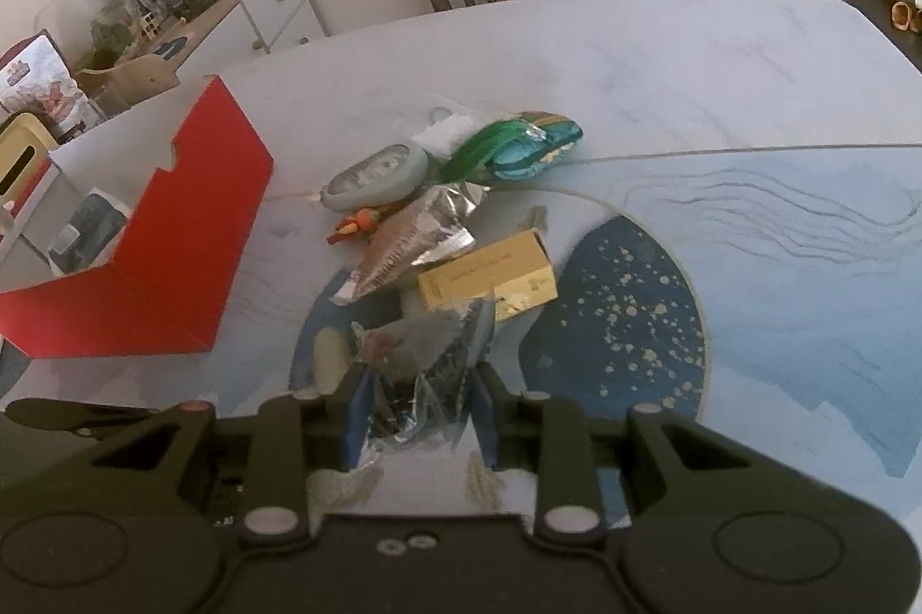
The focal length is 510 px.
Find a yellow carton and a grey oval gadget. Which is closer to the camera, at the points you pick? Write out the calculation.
Yellow carton: pixel (488, 276), depth ≈ 26.7 cm
Grey oval gadget: pixel (377, 182), depth ≈ 33.9 cm
Depths: 26.7 < 33.9
Answer: yellow carton
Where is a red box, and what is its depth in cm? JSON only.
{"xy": [161, 268], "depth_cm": 30.4}
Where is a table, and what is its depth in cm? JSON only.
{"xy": [674, 63], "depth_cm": 38.2}
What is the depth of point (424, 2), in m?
1.192
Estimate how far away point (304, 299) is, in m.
0.342
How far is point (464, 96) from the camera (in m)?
0.434
